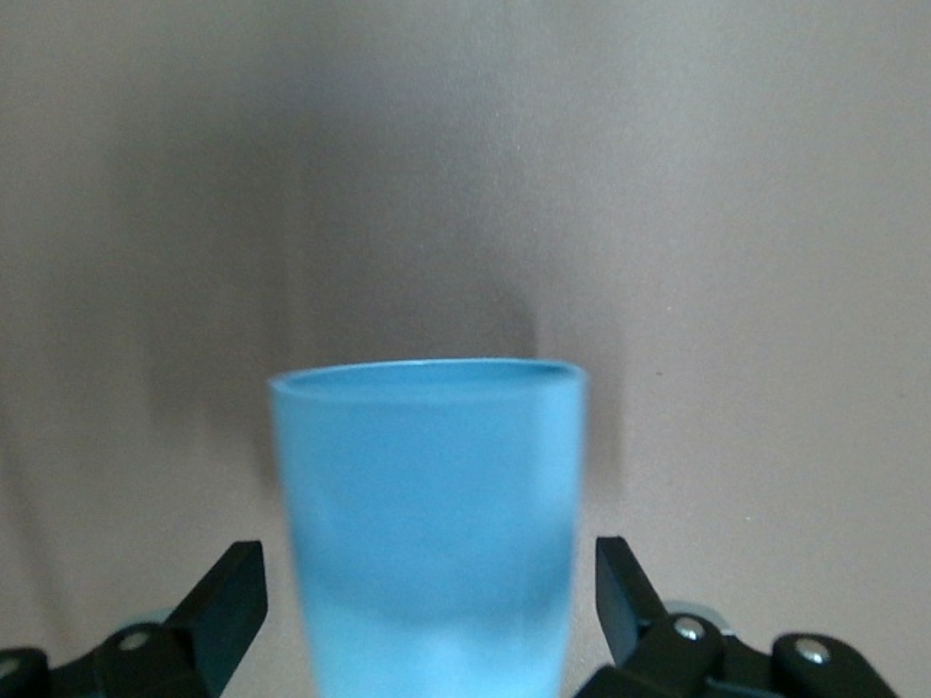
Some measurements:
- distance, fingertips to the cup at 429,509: 33 mm.
